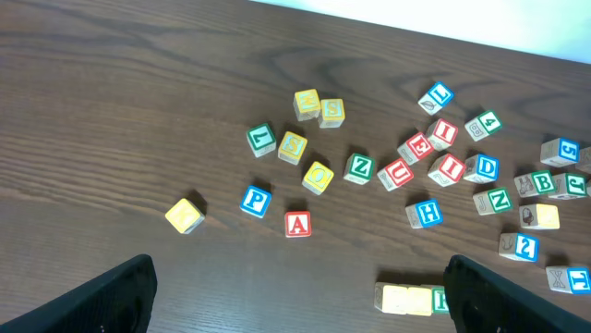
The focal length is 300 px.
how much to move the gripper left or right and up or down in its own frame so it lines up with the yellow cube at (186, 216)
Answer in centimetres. Left 13.0 cm, down 13.5 cm.
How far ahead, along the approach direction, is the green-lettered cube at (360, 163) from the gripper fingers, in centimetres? 27.9 cm.
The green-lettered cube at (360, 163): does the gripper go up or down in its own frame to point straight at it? Down.
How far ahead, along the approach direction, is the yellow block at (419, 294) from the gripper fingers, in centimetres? 18.0 cm.
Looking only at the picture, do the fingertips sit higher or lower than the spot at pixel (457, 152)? Lower.
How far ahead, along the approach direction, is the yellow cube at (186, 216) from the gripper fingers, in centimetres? 21.8 cm.
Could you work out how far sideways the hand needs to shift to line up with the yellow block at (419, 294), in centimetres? Right 14.4 cm.
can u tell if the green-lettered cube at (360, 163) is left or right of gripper Right.
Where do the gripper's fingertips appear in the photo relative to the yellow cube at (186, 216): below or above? Below.
